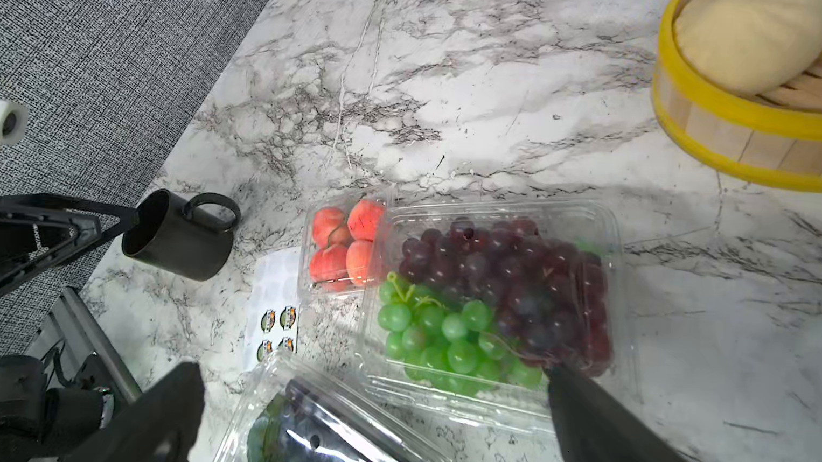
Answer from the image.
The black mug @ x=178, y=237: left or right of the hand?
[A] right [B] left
B

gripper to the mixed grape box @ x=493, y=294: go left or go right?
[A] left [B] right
B

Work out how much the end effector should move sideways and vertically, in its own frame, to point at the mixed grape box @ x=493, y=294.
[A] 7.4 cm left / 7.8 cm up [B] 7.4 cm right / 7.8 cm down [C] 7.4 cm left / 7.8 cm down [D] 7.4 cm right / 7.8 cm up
B

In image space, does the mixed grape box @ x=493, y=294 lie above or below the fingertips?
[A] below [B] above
B

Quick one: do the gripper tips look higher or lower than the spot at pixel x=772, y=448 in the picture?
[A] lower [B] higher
B

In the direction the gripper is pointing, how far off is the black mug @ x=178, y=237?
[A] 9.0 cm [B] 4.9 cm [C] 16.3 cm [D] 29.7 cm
D

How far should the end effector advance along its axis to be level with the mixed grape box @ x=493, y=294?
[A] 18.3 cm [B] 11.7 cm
B

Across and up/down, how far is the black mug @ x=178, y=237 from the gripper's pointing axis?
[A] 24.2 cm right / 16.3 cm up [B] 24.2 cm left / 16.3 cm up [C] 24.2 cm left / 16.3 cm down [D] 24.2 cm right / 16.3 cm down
C

